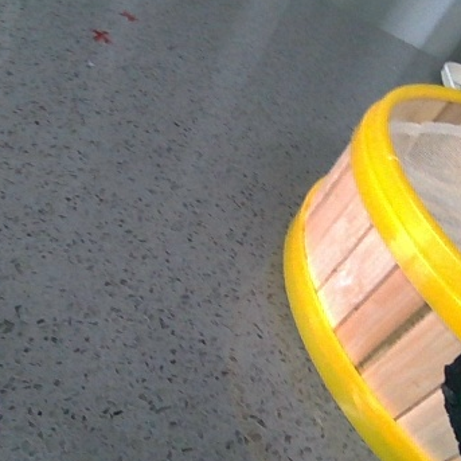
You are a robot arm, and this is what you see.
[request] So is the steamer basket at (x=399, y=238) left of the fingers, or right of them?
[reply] right
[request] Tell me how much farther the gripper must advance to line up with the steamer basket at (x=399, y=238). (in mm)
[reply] 73 millimeters
